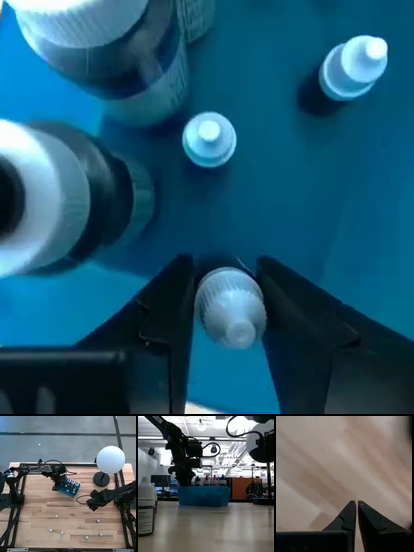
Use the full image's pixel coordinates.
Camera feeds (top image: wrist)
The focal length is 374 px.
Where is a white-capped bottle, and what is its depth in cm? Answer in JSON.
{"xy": [229, 310], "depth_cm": 8.8}
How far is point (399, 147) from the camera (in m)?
0.15
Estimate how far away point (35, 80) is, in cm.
15.2
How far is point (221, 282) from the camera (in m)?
0.10
